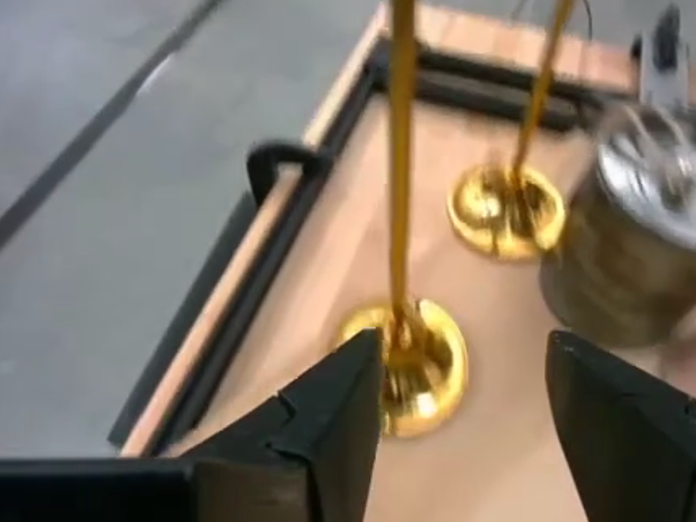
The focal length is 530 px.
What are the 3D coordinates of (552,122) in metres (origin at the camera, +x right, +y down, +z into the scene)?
(0.212, -0.144, 0.523)

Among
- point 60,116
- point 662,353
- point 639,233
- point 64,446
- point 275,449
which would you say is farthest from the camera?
point 60,116

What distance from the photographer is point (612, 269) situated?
0.675 feet

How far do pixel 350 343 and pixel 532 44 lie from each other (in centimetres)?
62.8

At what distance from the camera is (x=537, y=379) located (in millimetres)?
242

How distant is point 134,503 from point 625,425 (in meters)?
0.062

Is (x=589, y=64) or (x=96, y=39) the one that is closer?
(x=589, y=64)

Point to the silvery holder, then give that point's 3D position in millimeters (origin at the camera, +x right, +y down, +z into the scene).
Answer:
(672, 223), at (120, -14, 180)

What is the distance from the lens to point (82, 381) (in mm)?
1360

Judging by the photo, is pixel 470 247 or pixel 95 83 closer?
pixel 470 247

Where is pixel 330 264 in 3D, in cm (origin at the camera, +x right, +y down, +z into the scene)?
(-1.3, 0.3, 46.0)

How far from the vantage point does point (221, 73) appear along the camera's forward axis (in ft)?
6.526

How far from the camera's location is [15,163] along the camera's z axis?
1782 millimetres

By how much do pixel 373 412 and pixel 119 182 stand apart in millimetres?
1788

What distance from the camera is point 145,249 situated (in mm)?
1569

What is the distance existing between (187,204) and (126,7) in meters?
1.107

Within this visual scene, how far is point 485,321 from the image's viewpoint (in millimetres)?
261

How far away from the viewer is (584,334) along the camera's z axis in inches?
9.73
